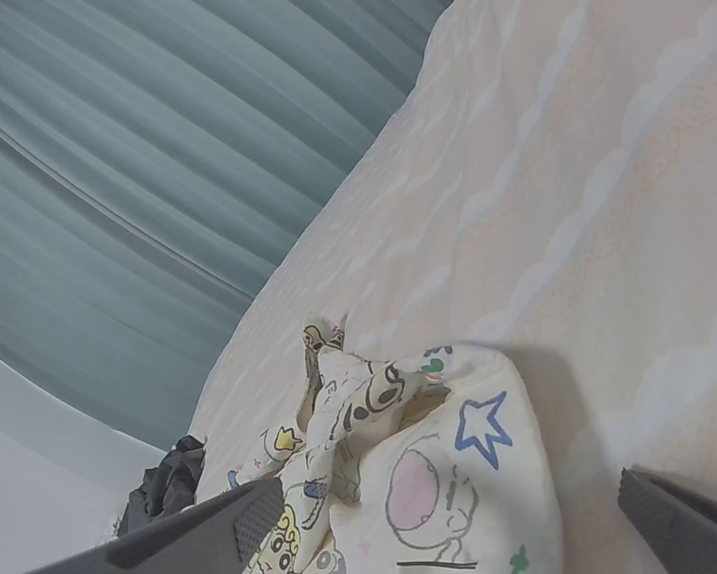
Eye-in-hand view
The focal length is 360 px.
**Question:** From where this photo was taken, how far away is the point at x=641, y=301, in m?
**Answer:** 0.087 m

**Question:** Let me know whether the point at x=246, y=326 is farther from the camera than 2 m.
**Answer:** no

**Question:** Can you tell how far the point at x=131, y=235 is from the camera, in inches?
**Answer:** 63.8 in

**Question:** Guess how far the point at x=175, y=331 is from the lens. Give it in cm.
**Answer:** 196.2 cm

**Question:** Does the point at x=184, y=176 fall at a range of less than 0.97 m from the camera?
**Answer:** no

